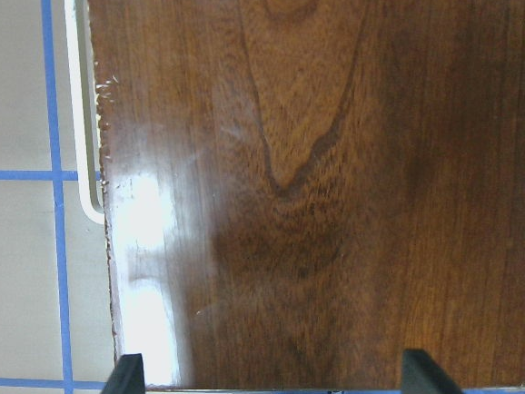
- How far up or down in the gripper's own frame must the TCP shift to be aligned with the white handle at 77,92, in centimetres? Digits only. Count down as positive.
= -12.1
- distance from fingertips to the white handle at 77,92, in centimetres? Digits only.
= 21.6
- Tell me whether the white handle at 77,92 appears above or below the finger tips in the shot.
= above
